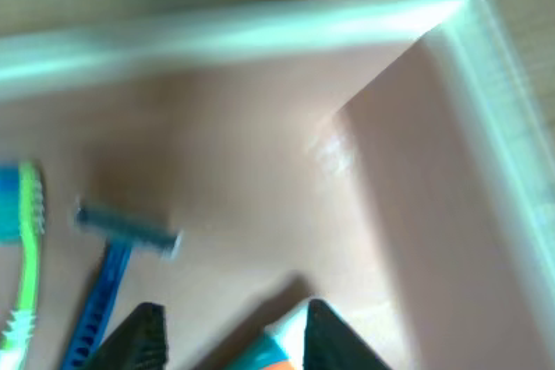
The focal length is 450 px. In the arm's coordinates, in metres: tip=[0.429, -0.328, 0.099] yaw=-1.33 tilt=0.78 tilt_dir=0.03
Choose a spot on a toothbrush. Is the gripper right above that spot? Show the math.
Toothbrush: at (16, 183)
Where the gripper would land: (170, 314)
Offset right in the image ≈ -0.064 m
Offset up in the image ≈ 0.049 m
Image right, in the arm's axes = (cos(yaw), sin(yaw)) = (cos(-1.33), sin(-1.33)) = (0.238, -0.971)
Image up, in the arm's axes = (-sin(yaw), cos(yaw)) = (0.971, 0.238)
Move = offset right × image right + offset up × image up = -0.064 × (0.238, -0.971) + 0.049 × (0.971, 0.238) = (0.032, 0.074) m
New position = tip + move = (0.429, -0.328) + (0.032, 0.074) = (0.461, -0.254) m
Distance to move = √(0.032² + 0.074²) = 0.081 m
Lined up (within 0.02 m)? 0.081 ≥ 0.02, so no
